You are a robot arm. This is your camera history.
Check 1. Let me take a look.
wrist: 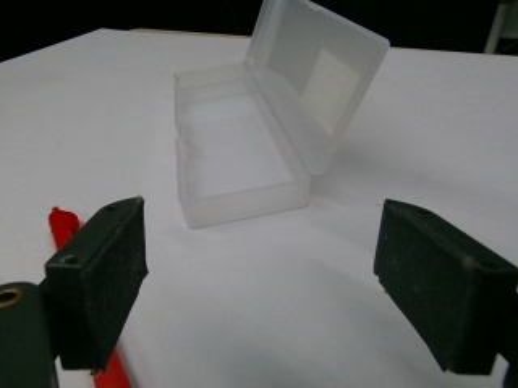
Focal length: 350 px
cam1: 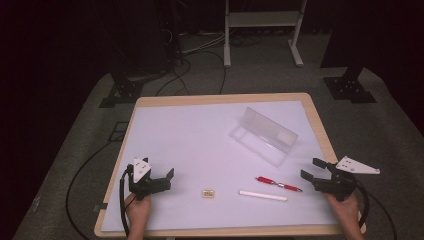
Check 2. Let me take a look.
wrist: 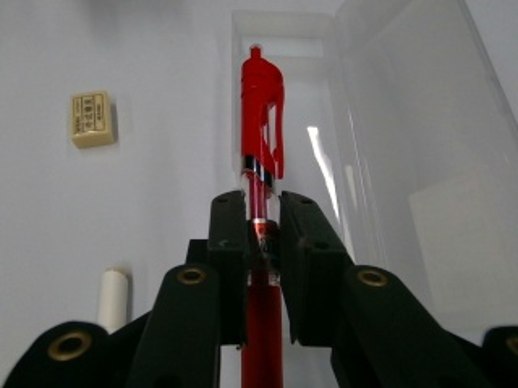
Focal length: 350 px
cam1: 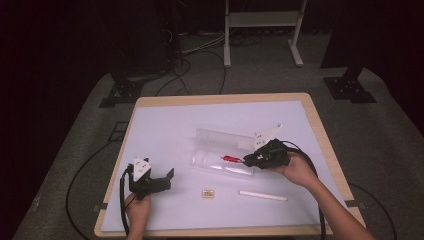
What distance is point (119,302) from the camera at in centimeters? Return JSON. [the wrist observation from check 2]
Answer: {"value_cm": 16.5}
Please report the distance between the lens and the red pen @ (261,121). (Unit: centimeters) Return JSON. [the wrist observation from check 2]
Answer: {"value_cm": 10.5}
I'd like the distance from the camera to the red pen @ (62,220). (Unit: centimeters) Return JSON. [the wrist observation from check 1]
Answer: {"value_cm": 19.2}
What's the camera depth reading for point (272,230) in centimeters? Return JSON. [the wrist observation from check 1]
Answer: {"value_cm": 19.1}
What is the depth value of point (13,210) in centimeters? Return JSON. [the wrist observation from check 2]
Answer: {"value_cm": 18.5}
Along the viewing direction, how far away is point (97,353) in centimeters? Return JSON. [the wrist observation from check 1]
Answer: {"value_cm": 6.7}
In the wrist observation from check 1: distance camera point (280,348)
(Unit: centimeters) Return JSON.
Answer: {"value_cm": 13.9}
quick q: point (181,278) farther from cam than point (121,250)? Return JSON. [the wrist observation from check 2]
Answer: {"value": false}
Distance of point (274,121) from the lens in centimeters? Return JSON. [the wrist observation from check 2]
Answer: {"value_cm": 11.5}
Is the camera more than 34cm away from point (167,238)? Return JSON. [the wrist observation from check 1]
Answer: {"value": false}
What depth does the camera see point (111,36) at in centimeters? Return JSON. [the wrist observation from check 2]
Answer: {"value_cm": 24.7}
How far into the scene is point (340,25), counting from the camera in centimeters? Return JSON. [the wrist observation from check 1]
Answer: {"value_cm": 20.3}
